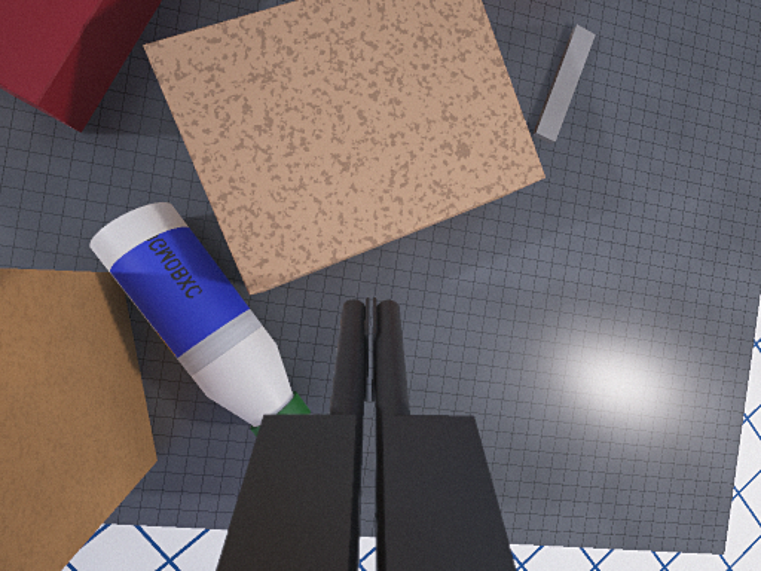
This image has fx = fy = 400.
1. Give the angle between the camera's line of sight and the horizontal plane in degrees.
~81 deg
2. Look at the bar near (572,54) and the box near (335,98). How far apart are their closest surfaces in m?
~0.04m
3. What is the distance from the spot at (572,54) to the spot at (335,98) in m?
~0.18m
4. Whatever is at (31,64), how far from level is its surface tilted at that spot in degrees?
~0 deg
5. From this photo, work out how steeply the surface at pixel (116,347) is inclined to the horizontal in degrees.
~90 deg
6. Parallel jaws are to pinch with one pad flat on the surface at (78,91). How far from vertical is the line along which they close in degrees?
~90 deg
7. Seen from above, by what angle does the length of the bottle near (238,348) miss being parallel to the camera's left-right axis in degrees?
~55 deg
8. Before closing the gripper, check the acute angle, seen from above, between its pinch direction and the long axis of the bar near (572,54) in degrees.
~69 deg
